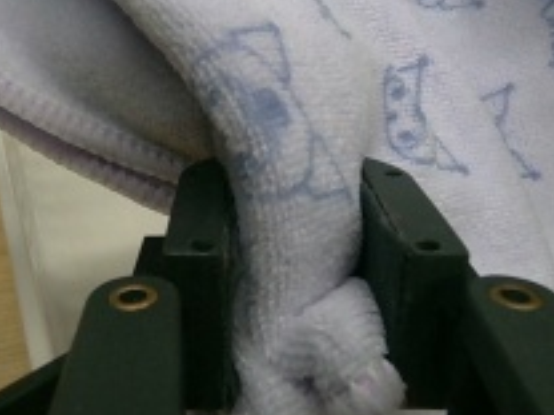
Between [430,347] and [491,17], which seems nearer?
[430,347]

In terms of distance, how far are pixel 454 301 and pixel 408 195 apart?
0.064ft

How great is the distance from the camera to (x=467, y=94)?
14.9 centimetres

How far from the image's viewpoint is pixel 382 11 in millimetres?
139

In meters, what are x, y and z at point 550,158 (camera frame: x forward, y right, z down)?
(0.169, 0.077, -0.014)

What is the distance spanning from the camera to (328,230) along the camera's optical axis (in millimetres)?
90

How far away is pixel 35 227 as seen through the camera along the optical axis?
0.874ft

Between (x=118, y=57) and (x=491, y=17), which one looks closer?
(x=118, y=57)

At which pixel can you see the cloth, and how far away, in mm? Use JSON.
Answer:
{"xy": [294, 240], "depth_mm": 88}

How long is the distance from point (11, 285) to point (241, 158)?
0.199 m

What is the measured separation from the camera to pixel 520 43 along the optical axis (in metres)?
0.167

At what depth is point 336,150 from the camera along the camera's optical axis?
3.69 inches

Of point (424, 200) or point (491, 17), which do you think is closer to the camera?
point (424, 200)

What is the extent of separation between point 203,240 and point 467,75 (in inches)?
4.15

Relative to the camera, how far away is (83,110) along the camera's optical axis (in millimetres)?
100

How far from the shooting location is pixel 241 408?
0.084 metres

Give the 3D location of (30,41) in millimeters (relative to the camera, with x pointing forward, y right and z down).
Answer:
(94, -42, -29)

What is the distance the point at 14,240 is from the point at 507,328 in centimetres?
23.1
